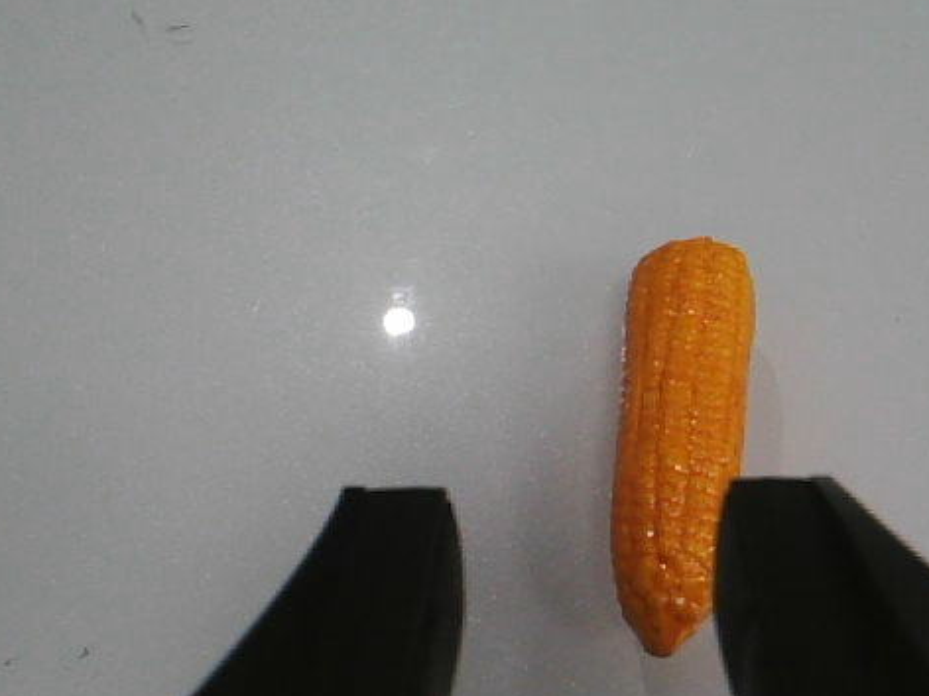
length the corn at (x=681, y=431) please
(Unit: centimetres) ~13 cm
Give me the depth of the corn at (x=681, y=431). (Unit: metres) ~0.29 m
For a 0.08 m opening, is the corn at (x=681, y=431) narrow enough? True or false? true
